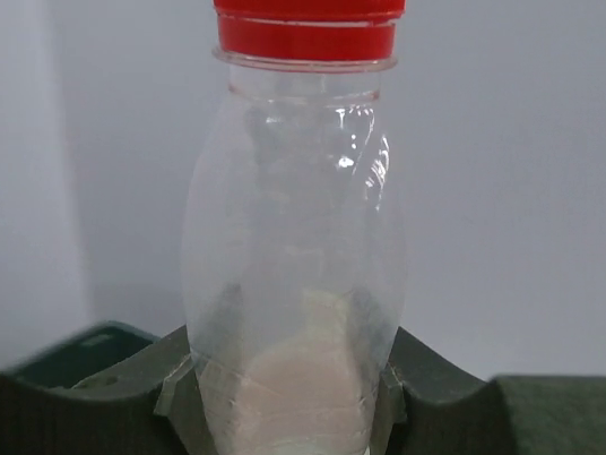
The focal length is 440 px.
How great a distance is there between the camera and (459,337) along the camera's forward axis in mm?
620

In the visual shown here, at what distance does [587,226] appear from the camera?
0.553 meters

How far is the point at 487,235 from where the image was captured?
0.571m

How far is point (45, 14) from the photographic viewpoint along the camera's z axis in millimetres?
549

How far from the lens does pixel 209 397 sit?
0.090 metres

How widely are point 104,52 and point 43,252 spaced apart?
0.890ft

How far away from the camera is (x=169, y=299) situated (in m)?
0.700

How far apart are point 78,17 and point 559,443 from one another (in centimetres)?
67.8

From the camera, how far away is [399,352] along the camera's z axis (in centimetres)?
8.9

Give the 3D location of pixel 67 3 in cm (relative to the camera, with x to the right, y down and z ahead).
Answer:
(-29.4, -27.9, 56.7)

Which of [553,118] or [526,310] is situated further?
[526,310]

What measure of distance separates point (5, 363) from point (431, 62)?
61.7cm

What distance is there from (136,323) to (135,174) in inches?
9.79

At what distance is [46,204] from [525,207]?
61.8 cm

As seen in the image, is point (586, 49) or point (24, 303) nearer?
point (586, 49)

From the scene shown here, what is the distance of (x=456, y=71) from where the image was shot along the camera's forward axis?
0.514m

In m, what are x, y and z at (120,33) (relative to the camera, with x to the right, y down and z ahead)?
(-0.230, -0.245, 0.571)

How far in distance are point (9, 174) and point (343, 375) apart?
1.840ft

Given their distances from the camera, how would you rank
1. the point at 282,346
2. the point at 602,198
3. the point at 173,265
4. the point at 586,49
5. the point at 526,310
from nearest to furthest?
the point at 282,346
the point at 586,49
the point at 602,198
the point at 526,310
the point at 173,265

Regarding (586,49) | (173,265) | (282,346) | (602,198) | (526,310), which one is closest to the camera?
(282,346)

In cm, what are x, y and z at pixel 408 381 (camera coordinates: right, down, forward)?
(1.7, 2.6, 7.2)

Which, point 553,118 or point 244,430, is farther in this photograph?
point 553,118

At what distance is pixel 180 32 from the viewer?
56.2cm
